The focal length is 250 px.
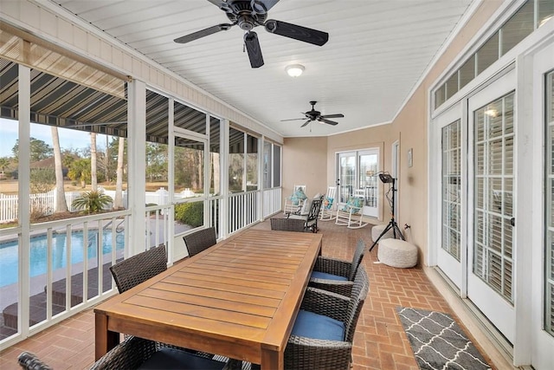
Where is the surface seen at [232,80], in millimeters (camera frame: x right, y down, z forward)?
(-693, -1627, 3920)

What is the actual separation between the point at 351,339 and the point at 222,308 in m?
0.66

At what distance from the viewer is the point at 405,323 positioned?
2.33 metres

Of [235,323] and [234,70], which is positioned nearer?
[235,323]

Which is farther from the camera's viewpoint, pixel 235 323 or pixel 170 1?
pixel 170 1

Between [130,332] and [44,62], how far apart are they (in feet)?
7.92

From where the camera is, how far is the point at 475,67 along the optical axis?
2.28m

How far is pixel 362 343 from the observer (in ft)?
6.80

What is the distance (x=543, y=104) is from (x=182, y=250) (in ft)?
14.2

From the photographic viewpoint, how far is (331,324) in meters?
1.58

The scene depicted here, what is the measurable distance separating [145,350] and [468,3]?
136 inches

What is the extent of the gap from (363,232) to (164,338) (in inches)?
226

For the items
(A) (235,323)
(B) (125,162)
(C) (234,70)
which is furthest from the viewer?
(C) (234,70)

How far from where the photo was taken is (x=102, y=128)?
9.11ft

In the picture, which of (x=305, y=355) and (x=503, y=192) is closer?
(x=305, y=355)

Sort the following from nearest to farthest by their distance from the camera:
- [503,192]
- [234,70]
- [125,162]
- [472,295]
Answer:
[503,192], [472,295], [125,162], [234,70]

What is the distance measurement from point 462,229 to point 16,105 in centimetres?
414

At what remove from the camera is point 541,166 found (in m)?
1.55

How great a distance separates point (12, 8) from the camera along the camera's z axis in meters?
1.94

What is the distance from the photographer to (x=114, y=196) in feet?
9.54

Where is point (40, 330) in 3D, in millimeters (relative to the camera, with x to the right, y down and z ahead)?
(-2040, 1253, 2174)

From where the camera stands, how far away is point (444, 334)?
2.17 meters

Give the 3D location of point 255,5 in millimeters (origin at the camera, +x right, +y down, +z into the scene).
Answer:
(-135, -1144, 1611)
